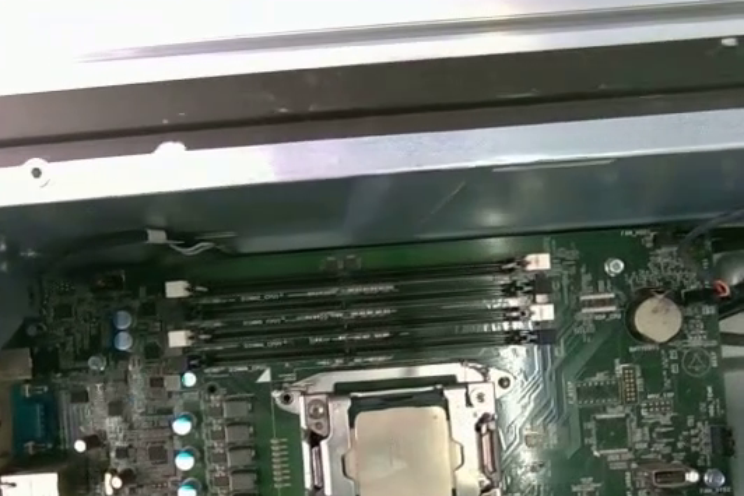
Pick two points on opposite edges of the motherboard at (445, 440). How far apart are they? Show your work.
Real size ≈ 30.2 cm
Opposite edges: (16, 447), (729, 437)
Apparent size = sqrt((729 - 16)^2 + (447 - 437)^2) = 713 px
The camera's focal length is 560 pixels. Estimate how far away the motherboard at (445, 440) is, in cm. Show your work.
Depth = focal length * real size / apparent size = 560 * 30.2 / 713 = 23.7 cm
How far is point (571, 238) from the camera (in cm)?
24.0
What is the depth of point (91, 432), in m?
0.24
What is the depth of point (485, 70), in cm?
9.0
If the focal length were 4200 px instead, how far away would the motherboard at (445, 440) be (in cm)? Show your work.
Depth = focal length * real size / apparent size = 4200 * 30.2 / 713 = 177.9 cm
